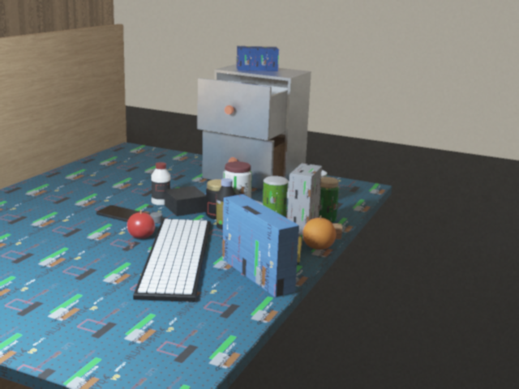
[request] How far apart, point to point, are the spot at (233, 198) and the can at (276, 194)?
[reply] Around 0.27 m
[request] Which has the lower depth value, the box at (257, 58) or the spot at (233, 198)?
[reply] The spot at (233, 198)
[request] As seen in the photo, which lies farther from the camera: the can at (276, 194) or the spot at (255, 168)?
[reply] The spot at (255, 168)
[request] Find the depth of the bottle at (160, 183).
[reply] Around 1.96 m
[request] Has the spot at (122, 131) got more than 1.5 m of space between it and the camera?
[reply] Yes
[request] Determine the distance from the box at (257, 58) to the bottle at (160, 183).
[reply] Around 0.53 m
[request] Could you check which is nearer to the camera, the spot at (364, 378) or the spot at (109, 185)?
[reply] The spot at (109, 185)
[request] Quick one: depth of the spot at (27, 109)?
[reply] Around 2.10 m
